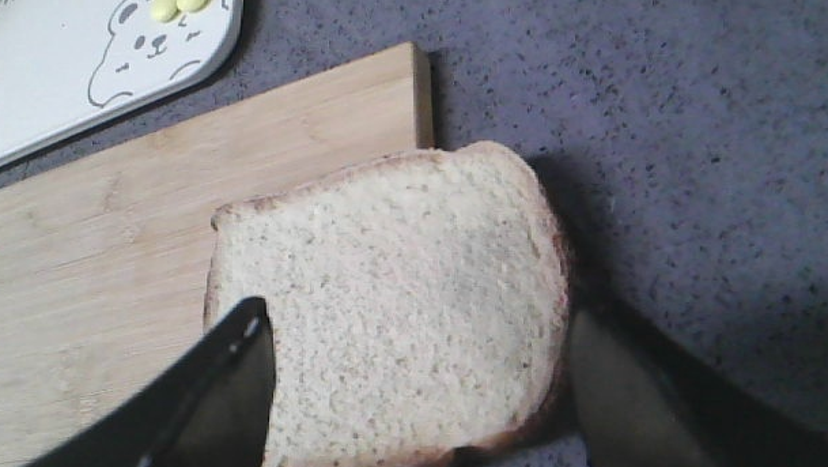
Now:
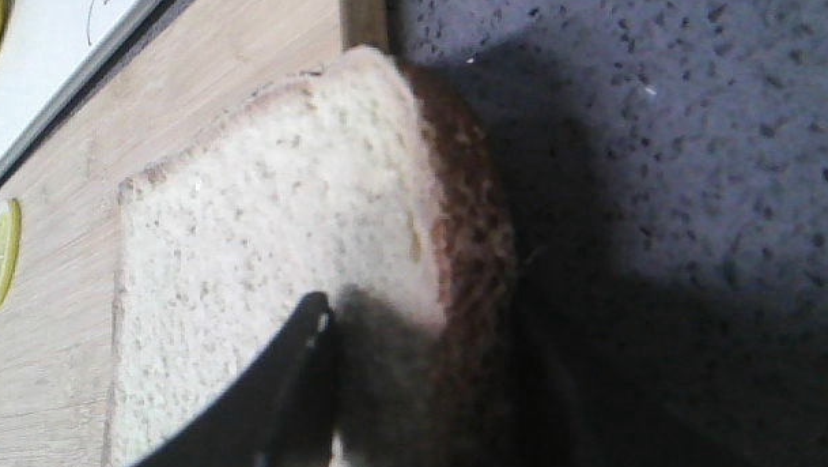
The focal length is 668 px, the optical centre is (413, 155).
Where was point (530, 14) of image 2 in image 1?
[541, 149]
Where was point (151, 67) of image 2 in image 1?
[205, 131]
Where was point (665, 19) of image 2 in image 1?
[622, 166]
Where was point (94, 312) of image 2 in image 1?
[108, 318]
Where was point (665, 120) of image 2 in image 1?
[621, 216]
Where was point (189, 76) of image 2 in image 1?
[253, 144]
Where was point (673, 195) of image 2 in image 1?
[624, 254]
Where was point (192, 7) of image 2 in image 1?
[261, 95]
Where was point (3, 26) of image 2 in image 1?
out of view
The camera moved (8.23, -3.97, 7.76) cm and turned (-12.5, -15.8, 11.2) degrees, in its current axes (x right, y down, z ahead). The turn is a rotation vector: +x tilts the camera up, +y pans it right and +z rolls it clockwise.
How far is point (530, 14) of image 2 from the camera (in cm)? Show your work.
Match in image 1: (541, 149)
Lens distortion: small
With the camera's turn undone = (541, 149) rotated by (12.5, 15.8, -11.2) degrees = (736, -56)
Shift in x = 736 - 530 = 206 px
Pixels from centre = 736 - 413 = 323 px
Depth = (focal length * move right - pixels from centre * move ahead) / shift = (668 * 8.23 - 323 * 7.76) / 206 = (5497.64 - 2506.48) / 206 = 2991.16 / 206 = 14.5 cm
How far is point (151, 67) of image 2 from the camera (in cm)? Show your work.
Match in image 1: (205, 131)
Lens distortion: small
With the camera's turn undone = (205, 131) rotated by (12.5, 15.8, -11.2) degrees = (377, 9)
Shift in x = 377 - 151 = 226 px
Pixels from centre = 377 - 413 = -36 px
Depth = (focal length * move right - pixels from centre * move ahead) / shift = (668 * 8.23 - (-36) * 7.76) / 226 = (5497.64 - (-279.36)) / 226 = 5777 / 226 = 25.6 cm
